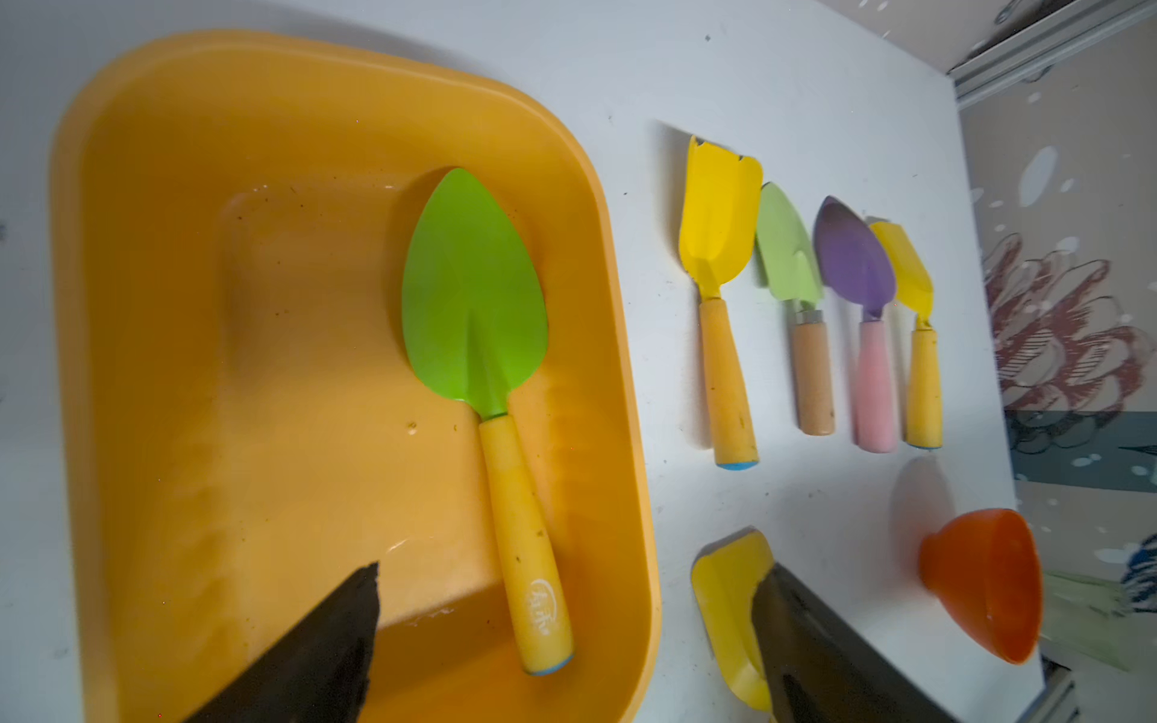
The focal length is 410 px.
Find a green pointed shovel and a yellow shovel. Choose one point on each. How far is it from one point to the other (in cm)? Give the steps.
Green pointed shovel: pixel (472, 292), depth ≈ 19.2 cm
Yellow shovel: pixel (721, 202), depth ≈ 27.5 cm
Offset in the image plane ≈ 16.4 cm
Depth offset = 27.5 − 19.2 = 8.3 cm
Straight-line distance = √(offset in the image plane² + depth offset²) = √(16.4² + 8.3²) = 18.4 cm
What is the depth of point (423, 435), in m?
0.188
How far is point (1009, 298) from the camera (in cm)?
53.6
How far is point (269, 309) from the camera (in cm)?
16.4
